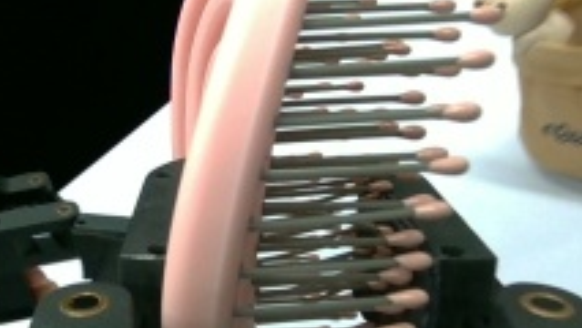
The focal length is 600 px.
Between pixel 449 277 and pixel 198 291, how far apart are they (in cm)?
3.3

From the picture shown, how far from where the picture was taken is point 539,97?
10.74 inches

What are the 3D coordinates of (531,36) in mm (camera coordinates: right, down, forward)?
(99, -53, 258)

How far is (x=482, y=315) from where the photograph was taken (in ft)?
0.259

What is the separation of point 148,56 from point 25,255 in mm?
1360

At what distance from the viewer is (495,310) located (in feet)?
0.249

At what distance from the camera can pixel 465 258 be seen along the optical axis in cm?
7.8

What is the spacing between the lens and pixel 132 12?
141.5cm

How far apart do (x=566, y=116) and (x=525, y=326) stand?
220mm

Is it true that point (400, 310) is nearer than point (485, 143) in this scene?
Yes

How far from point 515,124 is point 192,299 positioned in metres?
0.314

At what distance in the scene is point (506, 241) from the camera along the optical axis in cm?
28.6

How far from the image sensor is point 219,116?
6.5 cm

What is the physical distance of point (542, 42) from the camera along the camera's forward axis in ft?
0.842

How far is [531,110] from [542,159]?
0.094 feet

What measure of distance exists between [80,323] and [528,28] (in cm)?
23.8

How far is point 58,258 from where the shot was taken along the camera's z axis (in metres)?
0.191

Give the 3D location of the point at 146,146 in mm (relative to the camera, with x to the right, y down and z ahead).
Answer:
(-136, -17, 546)

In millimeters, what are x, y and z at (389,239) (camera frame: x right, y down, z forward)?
(13, 10, 82)
